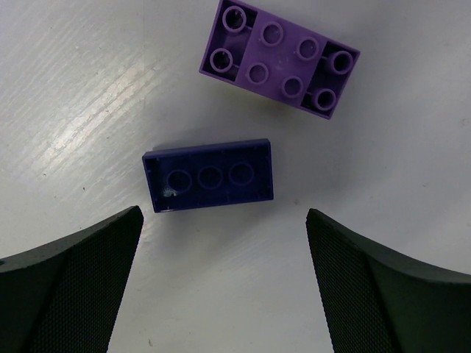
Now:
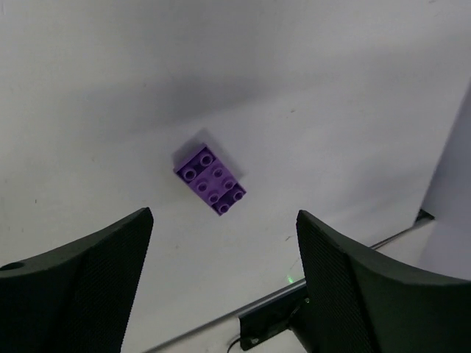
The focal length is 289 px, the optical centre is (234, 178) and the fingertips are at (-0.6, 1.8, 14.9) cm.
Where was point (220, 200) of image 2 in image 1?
[311, 87]
